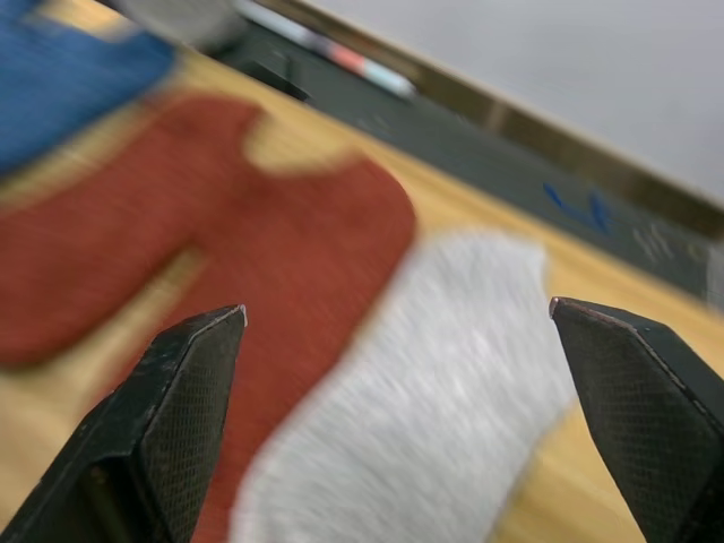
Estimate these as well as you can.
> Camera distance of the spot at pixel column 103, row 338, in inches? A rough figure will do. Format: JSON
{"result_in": 8}
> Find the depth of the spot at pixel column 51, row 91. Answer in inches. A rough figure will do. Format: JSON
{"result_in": 10}
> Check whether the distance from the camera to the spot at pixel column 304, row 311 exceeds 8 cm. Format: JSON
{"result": true}
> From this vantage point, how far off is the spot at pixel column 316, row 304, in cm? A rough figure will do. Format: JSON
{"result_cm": 20}
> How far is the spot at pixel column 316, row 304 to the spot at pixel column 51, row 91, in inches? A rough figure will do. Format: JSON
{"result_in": 8}
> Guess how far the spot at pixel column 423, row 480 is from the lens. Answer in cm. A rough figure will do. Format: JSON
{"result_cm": 16}
